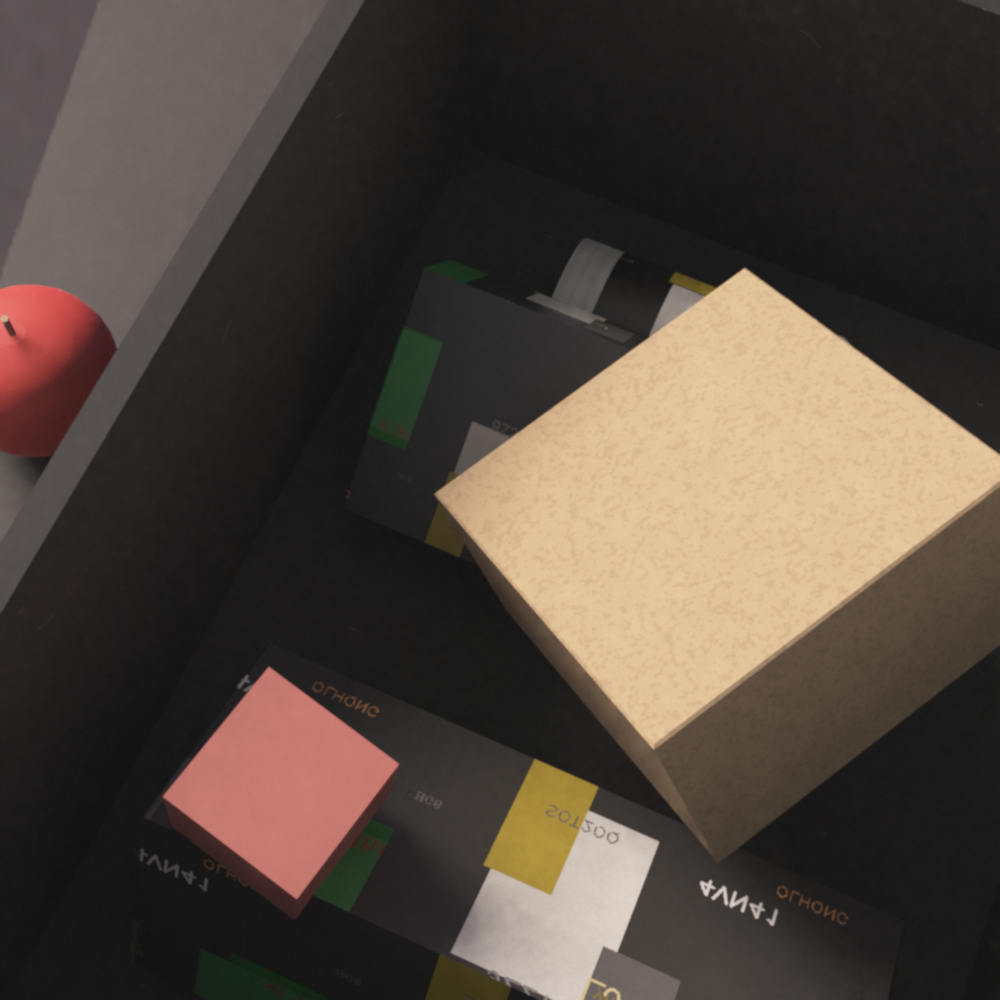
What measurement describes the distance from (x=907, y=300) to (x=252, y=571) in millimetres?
265

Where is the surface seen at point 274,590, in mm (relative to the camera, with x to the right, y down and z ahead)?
(-80, 32, 577)

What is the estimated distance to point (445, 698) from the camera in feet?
1.847

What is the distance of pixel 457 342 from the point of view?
53.5cm

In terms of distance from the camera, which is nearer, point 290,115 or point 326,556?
point 290,115

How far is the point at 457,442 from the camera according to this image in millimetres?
543

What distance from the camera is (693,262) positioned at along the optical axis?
63.2 cm

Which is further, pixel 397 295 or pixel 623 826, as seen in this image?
pixel 397 295

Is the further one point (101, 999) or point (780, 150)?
point (780, 150)

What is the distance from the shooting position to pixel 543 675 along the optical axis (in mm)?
567

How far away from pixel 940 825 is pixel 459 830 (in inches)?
7.17

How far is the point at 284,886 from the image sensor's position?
1.320 ft

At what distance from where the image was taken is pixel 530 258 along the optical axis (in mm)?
631

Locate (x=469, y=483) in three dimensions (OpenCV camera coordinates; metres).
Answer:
(-0.009, -0.005, 0.472)

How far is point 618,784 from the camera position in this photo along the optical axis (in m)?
0.553

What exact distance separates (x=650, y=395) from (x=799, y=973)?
16.7 cm

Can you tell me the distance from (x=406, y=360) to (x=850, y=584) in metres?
0.194
